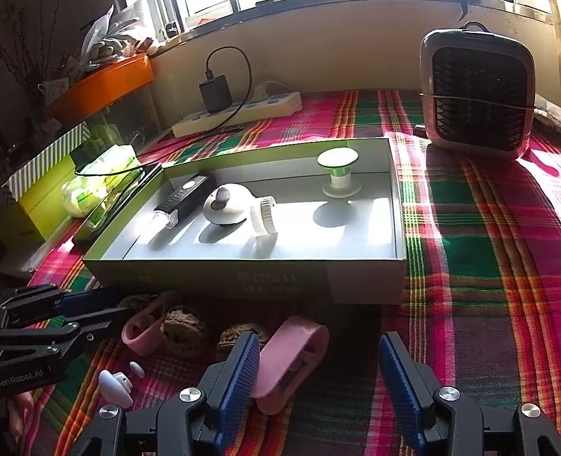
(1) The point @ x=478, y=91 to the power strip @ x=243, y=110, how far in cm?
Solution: 37.4 cm
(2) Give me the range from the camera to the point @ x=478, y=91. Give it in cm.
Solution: 20.1 cm
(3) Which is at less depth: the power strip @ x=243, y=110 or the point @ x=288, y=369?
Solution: The point @ x=288, y=369
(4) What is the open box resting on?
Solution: The open box is resting on a plaid cloth.
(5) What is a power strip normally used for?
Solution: It is used to plug several electrical devices into one wall outlet.
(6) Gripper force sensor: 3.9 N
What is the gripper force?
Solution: 3.9 N
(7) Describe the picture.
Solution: A shallow open box holding a few small items sits on a colorful plaid cloth, with dark gripper fingers and a pink object in front and a dark grilled device behind.
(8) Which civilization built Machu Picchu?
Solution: The Inca civilization built Machu Picchu.
